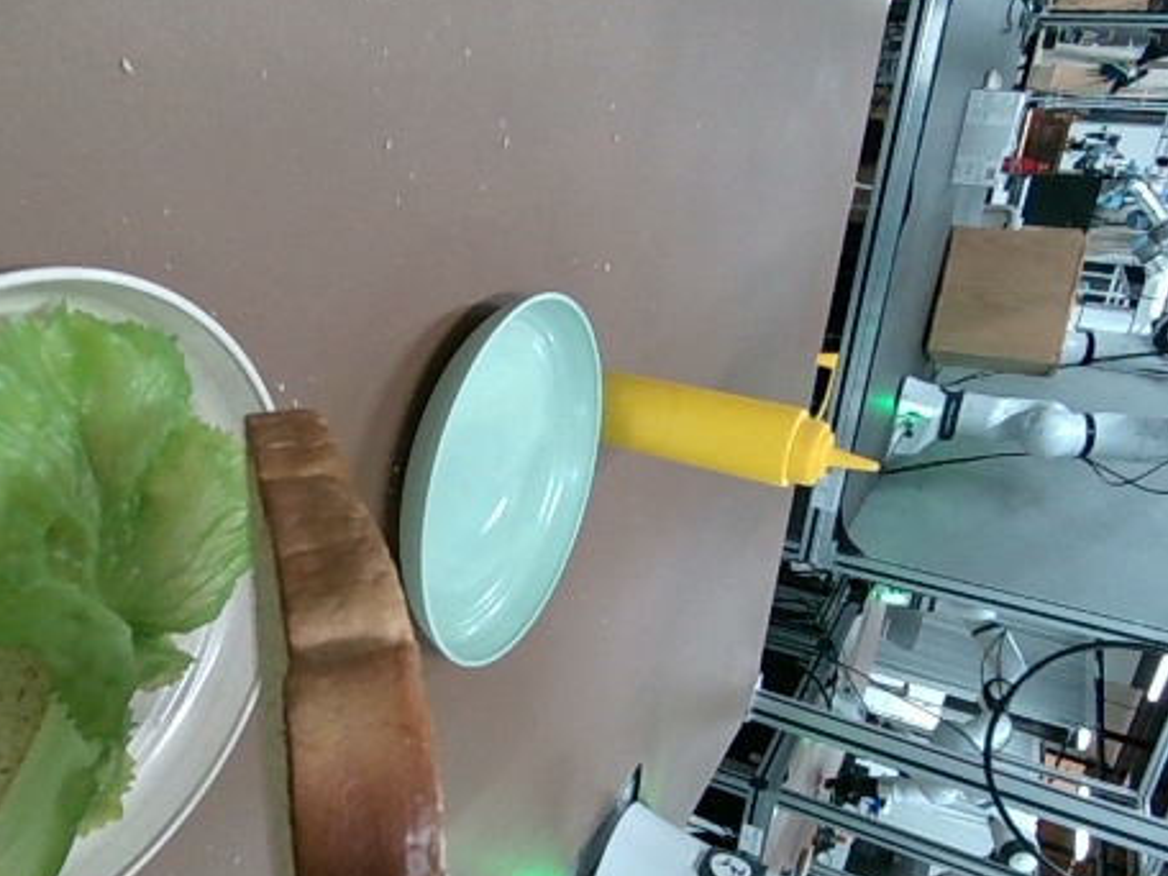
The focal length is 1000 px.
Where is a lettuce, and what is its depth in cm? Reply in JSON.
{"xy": [85, 508], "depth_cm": 24.3}
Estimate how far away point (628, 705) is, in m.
0.934
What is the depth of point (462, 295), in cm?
47.8
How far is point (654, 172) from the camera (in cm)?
65.7
